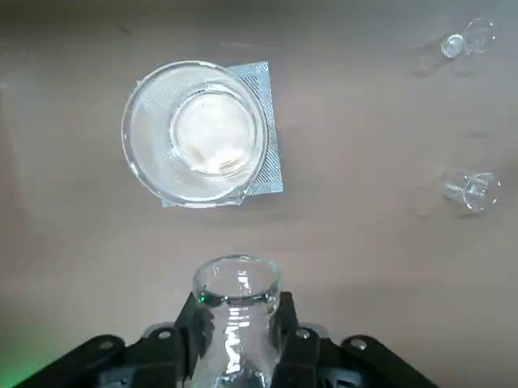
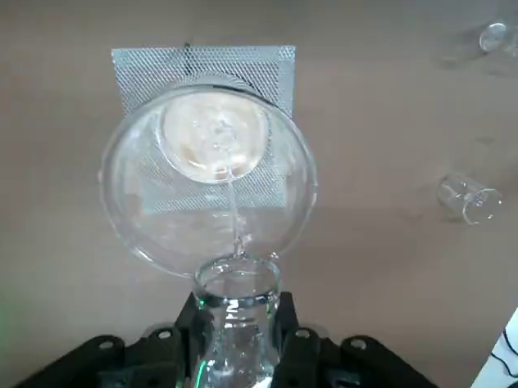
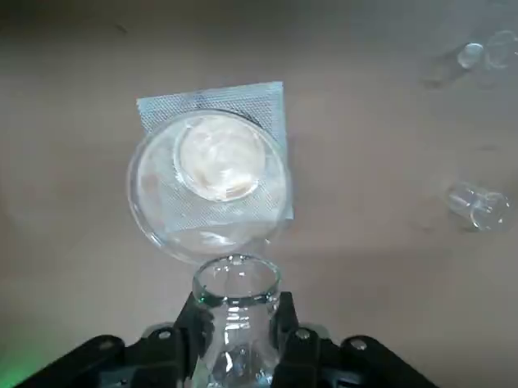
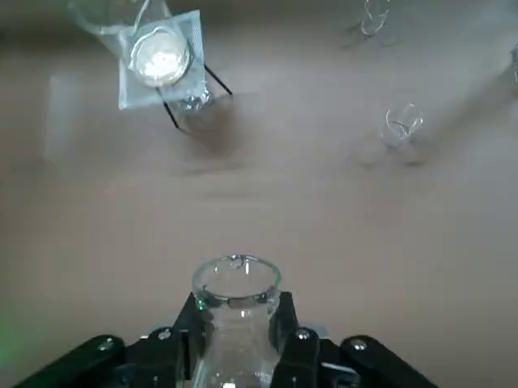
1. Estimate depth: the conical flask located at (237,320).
about 12.7 cm
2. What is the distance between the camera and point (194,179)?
about 54.3 cm
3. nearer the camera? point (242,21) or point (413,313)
point (413,313)
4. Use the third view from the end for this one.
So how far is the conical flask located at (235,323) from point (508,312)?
about 67.1 cm
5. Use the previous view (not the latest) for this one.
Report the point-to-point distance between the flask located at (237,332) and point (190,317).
about 1.9 cm
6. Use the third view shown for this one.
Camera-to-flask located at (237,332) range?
about 12.4 cm
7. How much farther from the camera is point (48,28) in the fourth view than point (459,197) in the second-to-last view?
17.7 cm
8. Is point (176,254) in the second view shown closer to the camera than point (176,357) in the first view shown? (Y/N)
N
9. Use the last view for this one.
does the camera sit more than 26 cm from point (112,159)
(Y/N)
Y
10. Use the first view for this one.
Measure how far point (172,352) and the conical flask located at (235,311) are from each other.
about 3.2 cm
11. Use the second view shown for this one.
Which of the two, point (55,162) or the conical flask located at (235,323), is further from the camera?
point (55,162)
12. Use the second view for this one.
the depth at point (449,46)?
about 36.2 cm
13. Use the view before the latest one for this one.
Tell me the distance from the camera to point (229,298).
about 12.6 cm
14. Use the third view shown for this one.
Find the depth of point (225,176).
about 29.3 cm
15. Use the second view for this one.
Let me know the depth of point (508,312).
about 57.8 cm
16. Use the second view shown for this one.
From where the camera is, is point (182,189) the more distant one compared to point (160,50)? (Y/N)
Y
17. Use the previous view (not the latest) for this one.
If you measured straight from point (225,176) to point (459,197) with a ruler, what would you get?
about 36.4 cm
